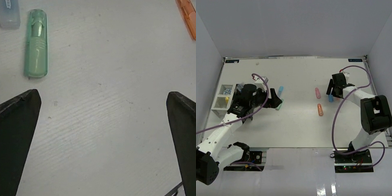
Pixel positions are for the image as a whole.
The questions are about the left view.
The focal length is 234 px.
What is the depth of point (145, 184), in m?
0.346
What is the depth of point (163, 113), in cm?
37.1
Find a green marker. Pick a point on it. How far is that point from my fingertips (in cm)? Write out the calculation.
Where the fingertips would meet: pixel (102, 96), depth ≈ 14.9 cm
Green marker: pixel (36, 43), depth ≈ 28.4 cm
Ahead = object depth - fingertip depth = 28.4 - 14.9 = 13.5 cm
Right of the fingertips ≈ -8.5 cm
Down from the fingertips ≈ -4.9 cm
Distance = √(ahead² + right² + down²) = √(13.5² + (-8.5)² + (-4.9)²) = 16.7 cm
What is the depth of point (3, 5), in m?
0.271
